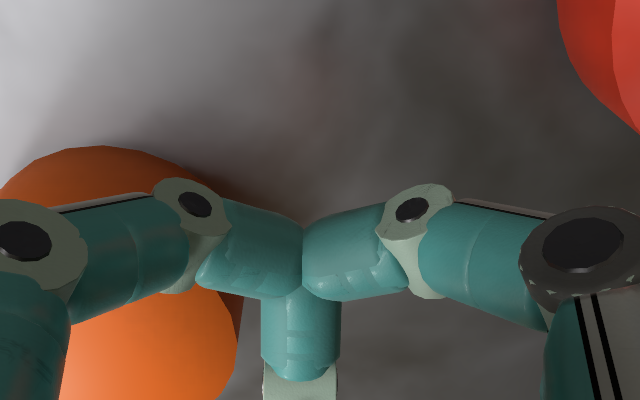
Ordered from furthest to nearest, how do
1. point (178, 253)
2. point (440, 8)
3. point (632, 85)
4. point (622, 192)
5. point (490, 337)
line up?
1. point (490, 337)
2. point (622, 192)
3. point (440, 8)
4. point (632, 85)
5. point (178, 253)

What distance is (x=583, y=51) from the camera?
13.9 centimetres

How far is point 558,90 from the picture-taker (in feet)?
0.56

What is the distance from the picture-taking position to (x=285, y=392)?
0.405 feet

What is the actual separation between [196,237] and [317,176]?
89 millimetres

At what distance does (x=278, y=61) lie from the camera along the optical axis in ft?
0.54

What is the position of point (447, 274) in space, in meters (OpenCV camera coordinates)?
(0.021, 0.013, 0.094)

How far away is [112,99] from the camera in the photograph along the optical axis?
17.0 cm

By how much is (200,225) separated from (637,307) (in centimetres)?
6.9

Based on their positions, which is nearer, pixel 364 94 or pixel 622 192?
pixel 364 94

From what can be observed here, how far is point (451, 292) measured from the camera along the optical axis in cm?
9.6

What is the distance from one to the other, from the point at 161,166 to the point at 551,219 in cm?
12.6

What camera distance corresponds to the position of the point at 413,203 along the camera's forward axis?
10.6 cm

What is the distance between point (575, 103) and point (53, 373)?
0.529 feet

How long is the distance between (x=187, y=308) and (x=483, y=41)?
11.3cm

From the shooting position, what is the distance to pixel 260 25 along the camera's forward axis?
0.16 m

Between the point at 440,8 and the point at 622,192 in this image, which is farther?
the point at 622,192

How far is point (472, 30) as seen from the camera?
0.528 ft

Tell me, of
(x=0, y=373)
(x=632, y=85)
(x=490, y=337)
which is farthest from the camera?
(x=490, y=337)

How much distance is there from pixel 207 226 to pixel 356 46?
8.4 cm

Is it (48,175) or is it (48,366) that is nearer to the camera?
(48,366)

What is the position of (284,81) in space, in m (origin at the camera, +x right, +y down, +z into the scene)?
(-0.011, -0.035, 0.168)

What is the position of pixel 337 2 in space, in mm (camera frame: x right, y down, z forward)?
(5, -55, 156)
